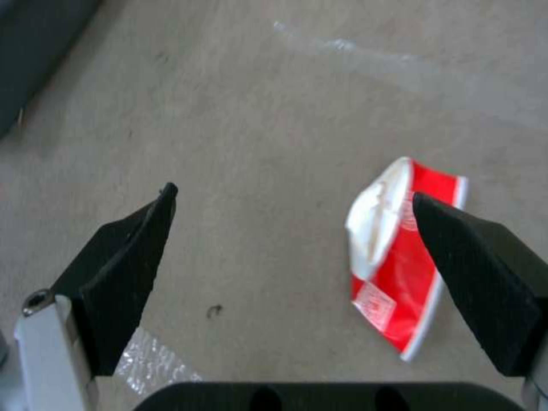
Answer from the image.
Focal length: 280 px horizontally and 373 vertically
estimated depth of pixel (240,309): 32.4 cm.
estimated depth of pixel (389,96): 38.1 cm.
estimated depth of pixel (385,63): 40.0 cm.
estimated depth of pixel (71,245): 40.5 cm.
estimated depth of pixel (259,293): 32.6 cm.
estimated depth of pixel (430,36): 40.1 cm.
